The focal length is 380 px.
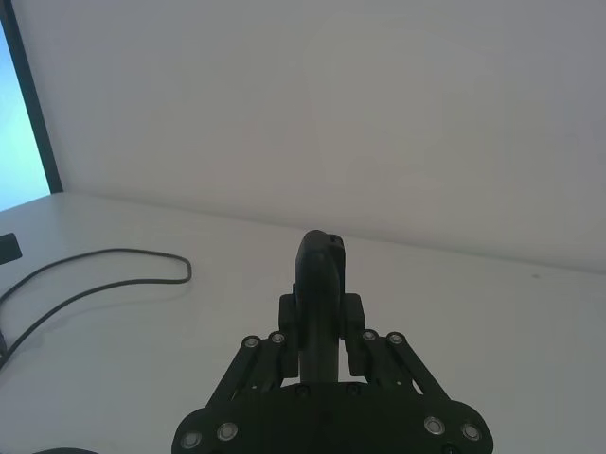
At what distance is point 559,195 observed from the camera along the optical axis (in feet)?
1.556

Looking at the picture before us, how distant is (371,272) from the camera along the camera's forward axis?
18.93 inches

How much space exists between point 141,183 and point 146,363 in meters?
0.426

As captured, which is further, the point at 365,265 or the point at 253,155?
the point at 253,155

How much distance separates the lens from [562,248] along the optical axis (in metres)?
0.499

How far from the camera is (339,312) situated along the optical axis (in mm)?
159

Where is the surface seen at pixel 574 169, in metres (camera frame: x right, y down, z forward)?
(0.335, -0.070, 0.457)

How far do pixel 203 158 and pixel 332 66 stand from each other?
0.846 feet

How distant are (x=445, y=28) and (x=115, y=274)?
0.503 metres

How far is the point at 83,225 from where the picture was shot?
598mm

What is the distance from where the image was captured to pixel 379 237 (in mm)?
576

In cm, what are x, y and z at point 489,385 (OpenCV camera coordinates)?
(16.0, 13.7, 31.8)

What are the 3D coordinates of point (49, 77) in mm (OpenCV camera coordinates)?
(-447, -263, 651)

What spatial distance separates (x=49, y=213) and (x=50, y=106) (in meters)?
0.201

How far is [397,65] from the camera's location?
472 millimetres

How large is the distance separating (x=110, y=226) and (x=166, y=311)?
0.869ft

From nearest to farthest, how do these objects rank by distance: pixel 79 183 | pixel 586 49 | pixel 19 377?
pixel 19 377 → pixel 586 49 → pixel 79 183

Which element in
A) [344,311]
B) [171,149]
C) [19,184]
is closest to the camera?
[344,311]

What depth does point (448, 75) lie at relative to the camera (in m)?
0.458

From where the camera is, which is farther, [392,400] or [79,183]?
[79,183]

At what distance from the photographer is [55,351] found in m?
0.350

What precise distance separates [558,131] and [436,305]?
0.259 metres

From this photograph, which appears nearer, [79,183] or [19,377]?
[19,377]
